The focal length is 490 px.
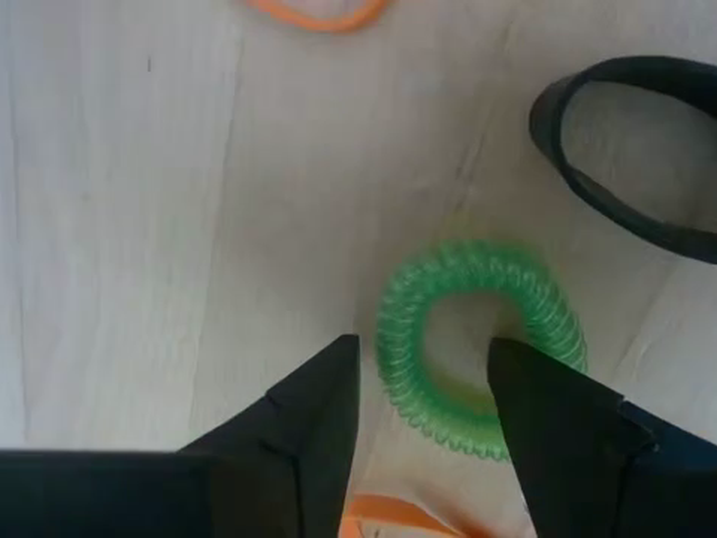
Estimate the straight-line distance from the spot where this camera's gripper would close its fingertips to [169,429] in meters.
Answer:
0.071

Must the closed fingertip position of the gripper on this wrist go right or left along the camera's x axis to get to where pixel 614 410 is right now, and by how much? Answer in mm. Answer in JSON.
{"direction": "right", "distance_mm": 22}

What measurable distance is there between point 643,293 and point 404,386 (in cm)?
5.3

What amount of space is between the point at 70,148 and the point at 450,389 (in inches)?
3.80

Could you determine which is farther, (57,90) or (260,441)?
(57,90)

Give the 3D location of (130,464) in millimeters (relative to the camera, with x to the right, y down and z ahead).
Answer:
(-17, 14, 36)

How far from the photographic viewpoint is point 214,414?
0.407ft

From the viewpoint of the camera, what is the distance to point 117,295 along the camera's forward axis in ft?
0.379

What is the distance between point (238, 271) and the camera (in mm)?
108

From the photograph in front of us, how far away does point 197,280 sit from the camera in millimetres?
110

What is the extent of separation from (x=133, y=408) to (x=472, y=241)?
97 millimetres

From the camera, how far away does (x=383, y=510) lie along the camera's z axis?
4.94 inches

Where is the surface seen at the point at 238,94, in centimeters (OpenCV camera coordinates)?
(-2.3, -3.3, 9.4)

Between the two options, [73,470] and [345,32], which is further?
[345,32]

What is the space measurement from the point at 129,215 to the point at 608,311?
0.104 m

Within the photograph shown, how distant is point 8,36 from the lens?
0.319ft

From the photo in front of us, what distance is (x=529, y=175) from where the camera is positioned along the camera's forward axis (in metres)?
0.090

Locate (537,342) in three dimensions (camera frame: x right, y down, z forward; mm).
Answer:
(38, 16, 100)

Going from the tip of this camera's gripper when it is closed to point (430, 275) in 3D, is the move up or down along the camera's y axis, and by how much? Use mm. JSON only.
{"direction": "up", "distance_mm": 19}

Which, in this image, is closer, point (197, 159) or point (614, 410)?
point (614, 410)

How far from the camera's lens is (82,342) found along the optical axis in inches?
4.83

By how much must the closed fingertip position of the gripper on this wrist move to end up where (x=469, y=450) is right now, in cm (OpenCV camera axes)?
(1.0, 2.2, 0.1)

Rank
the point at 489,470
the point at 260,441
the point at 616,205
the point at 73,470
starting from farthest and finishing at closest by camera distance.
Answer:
1. the point at 489,470
2. the point at 616,205
3. the point at 260,441
4. the point at 73,470

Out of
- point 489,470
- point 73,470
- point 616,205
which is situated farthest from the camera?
point 489,470

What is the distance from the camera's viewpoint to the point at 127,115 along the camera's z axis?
9.9 cm

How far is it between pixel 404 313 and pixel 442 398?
0.075 feet

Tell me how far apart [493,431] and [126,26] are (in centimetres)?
11.2
